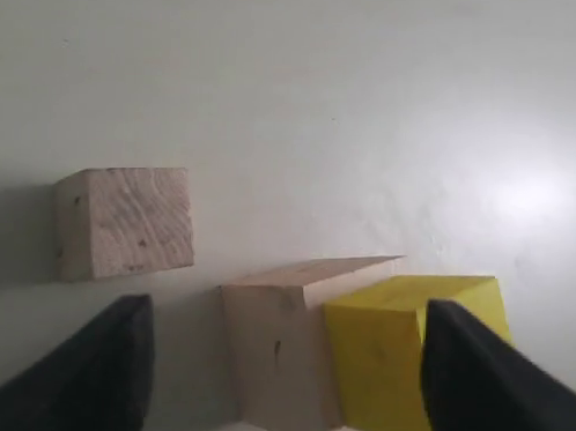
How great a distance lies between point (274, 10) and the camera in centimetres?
39.4

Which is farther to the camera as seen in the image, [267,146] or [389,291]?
[267,146]

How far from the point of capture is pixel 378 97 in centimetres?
44.9

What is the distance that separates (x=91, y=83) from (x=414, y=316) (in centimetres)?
20.9

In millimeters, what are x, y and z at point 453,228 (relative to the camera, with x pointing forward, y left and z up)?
(487, -141, -11)

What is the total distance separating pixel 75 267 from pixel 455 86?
0.377 m

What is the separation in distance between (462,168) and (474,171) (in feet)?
0.058

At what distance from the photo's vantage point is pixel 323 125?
40.9 cm

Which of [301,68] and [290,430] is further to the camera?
[301,68]

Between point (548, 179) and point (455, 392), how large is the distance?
0.547 meters

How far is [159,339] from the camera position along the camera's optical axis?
318 millimetres

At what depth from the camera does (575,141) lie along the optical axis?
0.632m

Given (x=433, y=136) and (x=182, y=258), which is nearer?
(x=182, y=258)

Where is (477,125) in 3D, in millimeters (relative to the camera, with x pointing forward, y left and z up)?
(524, -175, 84)

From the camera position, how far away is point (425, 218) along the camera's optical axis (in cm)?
46.5

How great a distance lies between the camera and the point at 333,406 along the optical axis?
28.3 cm

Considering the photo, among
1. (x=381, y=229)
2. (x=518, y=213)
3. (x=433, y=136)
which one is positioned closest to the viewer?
(x=381, y=229)

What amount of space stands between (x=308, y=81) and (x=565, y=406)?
34.9 centimetres

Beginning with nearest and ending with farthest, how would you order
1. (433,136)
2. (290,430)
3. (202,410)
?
(290,430)
(202,410)
(433,136)

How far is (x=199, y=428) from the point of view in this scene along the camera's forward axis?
0.327 metres

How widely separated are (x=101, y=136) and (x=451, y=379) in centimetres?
25.5

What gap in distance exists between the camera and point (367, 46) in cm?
44.8

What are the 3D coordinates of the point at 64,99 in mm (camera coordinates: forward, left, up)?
(300, 118, 61)
